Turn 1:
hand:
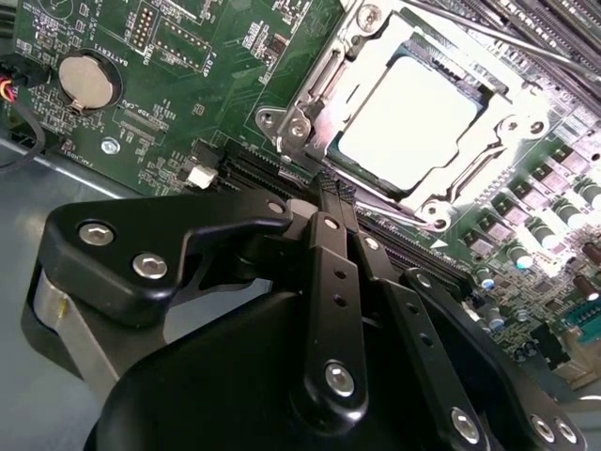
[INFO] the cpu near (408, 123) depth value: 6 inches.
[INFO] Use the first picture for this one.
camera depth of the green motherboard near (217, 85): 6 inches.
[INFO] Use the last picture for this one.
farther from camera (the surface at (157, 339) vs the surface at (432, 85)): The surface at (432, 85).
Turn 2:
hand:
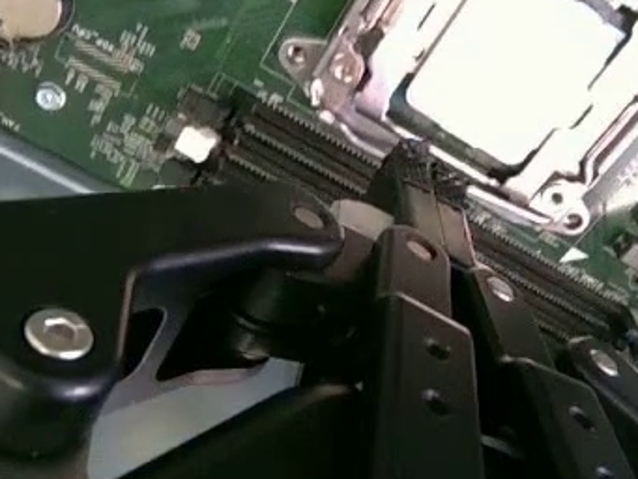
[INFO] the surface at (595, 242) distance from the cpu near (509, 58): 3 inches.
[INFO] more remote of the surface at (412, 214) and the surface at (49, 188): The surface at (49, 188).
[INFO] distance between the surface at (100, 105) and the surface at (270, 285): 5 inches.
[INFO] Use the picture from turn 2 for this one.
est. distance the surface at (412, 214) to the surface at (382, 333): 2 inches.
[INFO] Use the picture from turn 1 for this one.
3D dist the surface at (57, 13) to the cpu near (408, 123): 5 inches.
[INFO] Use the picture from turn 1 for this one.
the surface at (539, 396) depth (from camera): 3 inches.
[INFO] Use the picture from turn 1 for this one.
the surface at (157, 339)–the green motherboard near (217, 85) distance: 4 inches.
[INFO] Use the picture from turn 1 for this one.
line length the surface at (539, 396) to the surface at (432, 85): 4 inches.
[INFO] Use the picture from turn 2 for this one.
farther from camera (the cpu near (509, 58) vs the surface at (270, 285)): The cpu near (509, 58).
